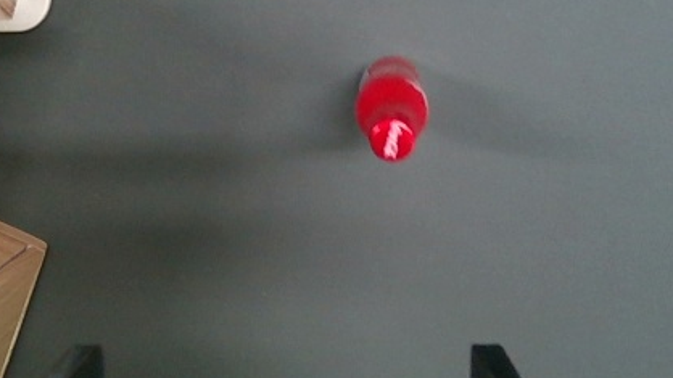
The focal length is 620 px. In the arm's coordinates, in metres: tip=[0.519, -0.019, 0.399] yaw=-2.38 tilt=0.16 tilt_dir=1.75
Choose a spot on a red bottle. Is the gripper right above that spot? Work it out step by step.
Red bottle: at (393, 111)
Spot straight below the gripper: (350, 83)
Offset right in the picture ≈ 0.034 m
Offset up in the picture ≈ 0.009 m, ignoring height (the point only appears below the landing spot because of the viewpoint)
Picture right, in the arm's axes = (cos(yaw), sin(yaw)) = (cos(-2.38), sin(-2.38)) = (-0.724, -0.690)
Picture up, in the arm's axes = (-sin(yaw), cos(yaw)) = (0.690, -0.724)
Move = offset right * picture right + offset up * picture up = 0.034 * (-0.724, -0.690) + 0.009 * (0.690, -0.724) = (-0.018, -0.030) m
Target = tip + move = (0.519, -0.019) + (-0.018, -0.030) = (0.501, -0.049) m
Distance to move = sqrt((-0.018)^2 + (-0.030)^2) = 0.035 m
Lined up (within 0.02 m)? 0.035 >= 0.02, so no
